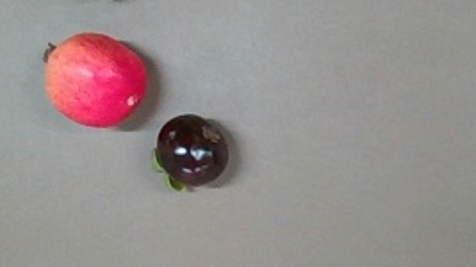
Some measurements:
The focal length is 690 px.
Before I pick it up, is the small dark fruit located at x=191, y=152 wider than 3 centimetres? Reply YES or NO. YES.
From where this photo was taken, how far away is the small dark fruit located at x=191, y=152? 56.5 centimetres.
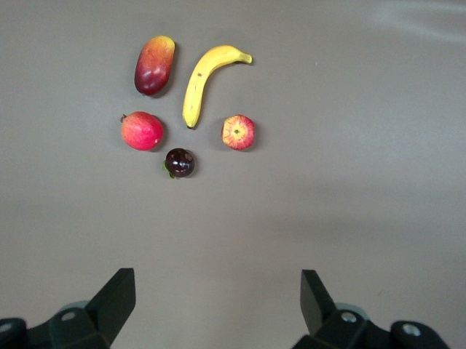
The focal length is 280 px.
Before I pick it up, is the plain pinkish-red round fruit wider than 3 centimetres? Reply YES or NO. YES.
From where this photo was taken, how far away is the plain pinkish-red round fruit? 54.4 centimetres.
